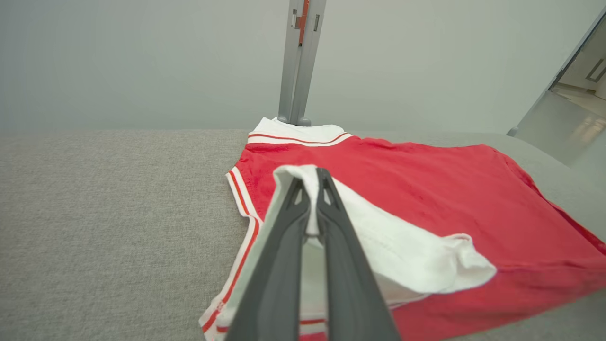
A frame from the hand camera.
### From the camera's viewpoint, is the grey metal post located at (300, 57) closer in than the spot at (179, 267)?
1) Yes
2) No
2)

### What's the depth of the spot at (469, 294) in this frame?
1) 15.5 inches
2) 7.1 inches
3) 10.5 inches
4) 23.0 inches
2)

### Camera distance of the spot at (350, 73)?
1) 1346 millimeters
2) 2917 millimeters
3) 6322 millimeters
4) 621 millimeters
4)

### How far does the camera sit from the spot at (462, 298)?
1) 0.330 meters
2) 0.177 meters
2)

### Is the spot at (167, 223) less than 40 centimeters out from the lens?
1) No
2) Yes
2)

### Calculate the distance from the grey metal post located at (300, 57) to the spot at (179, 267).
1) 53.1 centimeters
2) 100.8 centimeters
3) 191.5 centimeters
1)

